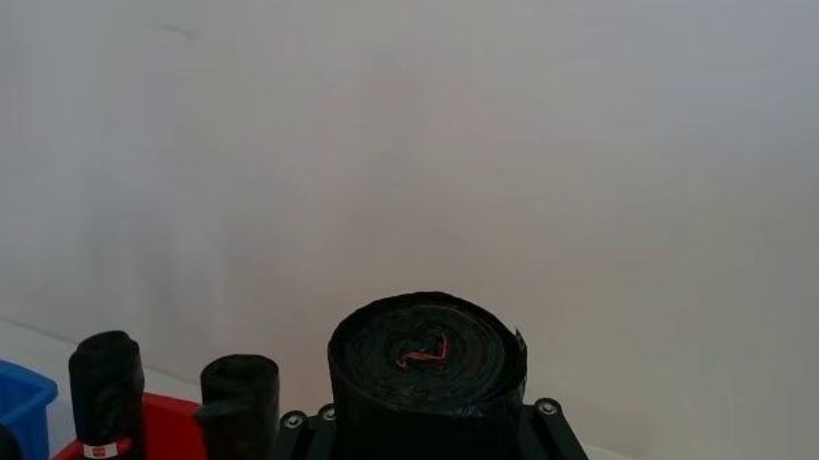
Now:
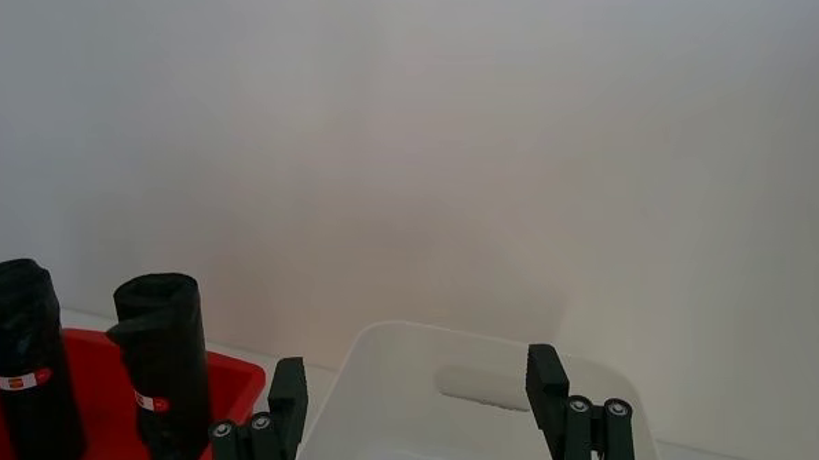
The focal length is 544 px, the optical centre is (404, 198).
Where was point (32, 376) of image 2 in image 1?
[114, 446]
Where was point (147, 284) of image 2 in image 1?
[232, 366]
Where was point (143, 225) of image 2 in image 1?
[217, 291]
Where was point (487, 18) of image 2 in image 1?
[569, 118]
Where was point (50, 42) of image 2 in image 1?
[149, 117]
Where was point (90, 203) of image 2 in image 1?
[169, 266]
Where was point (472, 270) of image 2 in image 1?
[540, 360]
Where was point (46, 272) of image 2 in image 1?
[135, 344]
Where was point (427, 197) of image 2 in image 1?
[498, 285]
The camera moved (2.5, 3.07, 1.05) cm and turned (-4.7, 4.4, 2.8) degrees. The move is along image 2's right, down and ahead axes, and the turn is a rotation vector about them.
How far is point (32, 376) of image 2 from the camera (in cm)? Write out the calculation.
In image 1: (114, 446)
Lens distortion: small
With the camera's turn undone = (114, 446) rotated by (4.7, -4.4, -2.8) degrees = (81, 418)
Disparity in x = 81 - 32 = 49 px
Pixels from centre = 81 - 404 = -323 px
Depth = (focal length * move right - pixels from centre * move ahead) / disparity = (544 * 2.5 - (-323) * 1.05) / 49 = (1360 - (-339.15)) / 49 = 1699.15 / 49 = 34.7 cm
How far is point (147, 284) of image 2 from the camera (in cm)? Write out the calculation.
In image 1: (232, 366)
Lens distortion: small
With the camera's turn undone = (232, 366) rotated by (4.7, -4.4, -2.8) degrees = (197, 331)
Disparity in x = 197 - 147 = 50 px
Pixels from centre = 197 - 404 = -207 px
Depth = (focal length * move right - pixels from centre * move ahead) / disparity = (544 * 2.5 - (-207) * 1.05) / 50 = (1360 - (-217.35)) / 50 = 1577.35 / 50 = 31.5 cm
